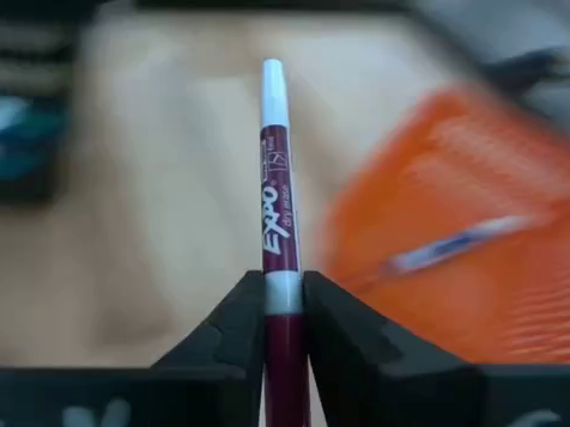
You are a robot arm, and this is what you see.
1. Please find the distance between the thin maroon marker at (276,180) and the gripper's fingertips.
3.0 cm
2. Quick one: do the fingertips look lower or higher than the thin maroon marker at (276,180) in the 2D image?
lower
